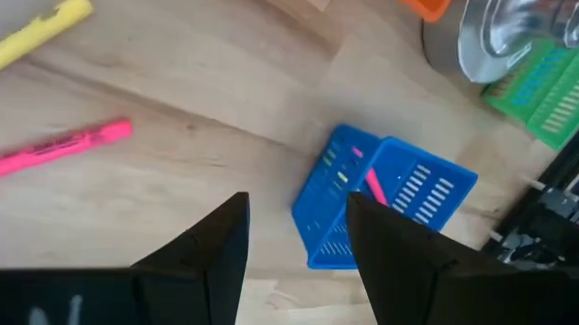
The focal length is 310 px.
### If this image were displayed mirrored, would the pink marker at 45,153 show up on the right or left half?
Right

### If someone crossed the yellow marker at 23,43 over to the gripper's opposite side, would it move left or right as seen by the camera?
Right

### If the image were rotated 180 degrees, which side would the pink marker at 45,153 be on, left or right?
Right

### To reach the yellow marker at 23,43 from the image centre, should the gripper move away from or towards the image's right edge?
Away from

